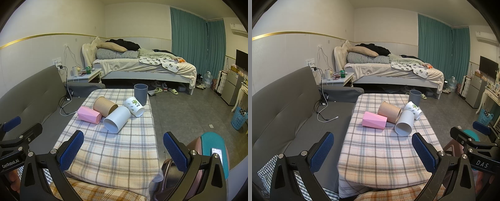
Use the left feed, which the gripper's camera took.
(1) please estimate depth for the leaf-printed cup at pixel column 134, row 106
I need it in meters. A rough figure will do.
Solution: 0.42
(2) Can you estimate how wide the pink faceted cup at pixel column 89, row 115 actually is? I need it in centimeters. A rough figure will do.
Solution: 6
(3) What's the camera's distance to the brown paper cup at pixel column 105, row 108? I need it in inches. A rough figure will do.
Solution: 16
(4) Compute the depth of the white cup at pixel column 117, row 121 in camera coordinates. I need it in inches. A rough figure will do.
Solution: 13
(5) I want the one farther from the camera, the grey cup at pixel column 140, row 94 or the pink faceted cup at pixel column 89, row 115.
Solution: grey cup
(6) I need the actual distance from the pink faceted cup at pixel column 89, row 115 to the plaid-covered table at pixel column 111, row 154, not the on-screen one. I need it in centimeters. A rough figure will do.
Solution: 19
